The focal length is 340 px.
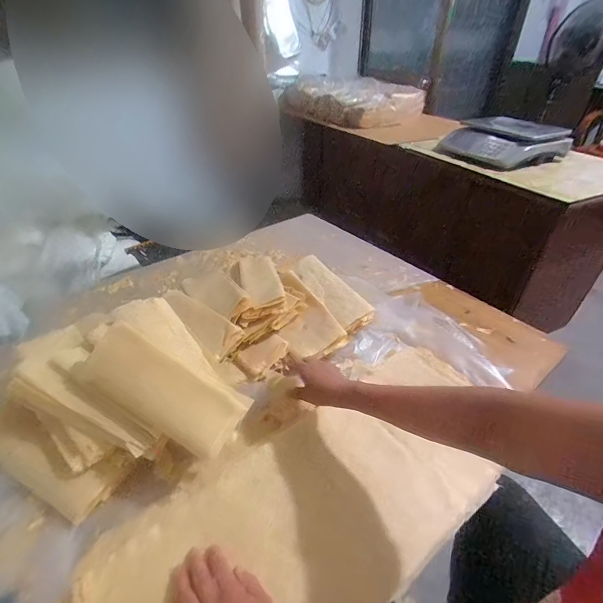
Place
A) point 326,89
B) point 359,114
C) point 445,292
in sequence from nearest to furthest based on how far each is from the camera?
1. point 445,292
2. point 359,114
3. point 326,89

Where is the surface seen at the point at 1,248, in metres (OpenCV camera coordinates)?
(-1.412, -0.248, 1.589)

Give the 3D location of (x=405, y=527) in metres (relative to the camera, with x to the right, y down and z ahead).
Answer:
(0.157, 0.341, 0.511)

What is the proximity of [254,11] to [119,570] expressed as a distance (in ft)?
8.601

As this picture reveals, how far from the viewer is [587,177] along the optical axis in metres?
1.197

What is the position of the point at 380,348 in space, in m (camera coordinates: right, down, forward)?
(0.185, 0.111, 0.789)

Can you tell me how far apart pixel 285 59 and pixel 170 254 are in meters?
1.658

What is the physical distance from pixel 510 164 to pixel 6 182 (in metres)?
2.104

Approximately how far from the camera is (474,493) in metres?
0.530

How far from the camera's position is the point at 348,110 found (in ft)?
6.202

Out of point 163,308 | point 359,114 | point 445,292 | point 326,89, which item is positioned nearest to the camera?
point 163,308

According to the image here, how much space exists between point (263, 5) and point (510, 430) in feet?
8.278

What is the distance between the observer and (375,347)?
0.795 metres

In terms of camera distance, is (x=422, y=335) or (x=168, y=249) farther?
(x=168, y=249)

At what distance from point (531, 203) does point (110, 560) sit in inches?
55.47

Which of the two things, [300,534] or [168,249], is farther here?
[168,249]

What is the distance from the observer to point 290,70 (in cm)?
239.9

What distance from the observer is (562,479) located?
1.215 feet

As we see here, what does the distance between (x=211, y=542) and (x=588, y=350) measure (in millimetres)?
1914

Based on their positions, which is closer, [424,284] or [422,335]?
[422,335]

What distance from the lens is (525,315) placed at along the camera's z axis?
5.291 feet

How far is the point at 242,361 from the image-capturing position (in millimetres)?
740

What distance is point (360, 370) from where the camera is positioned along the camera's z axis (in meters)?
0.728
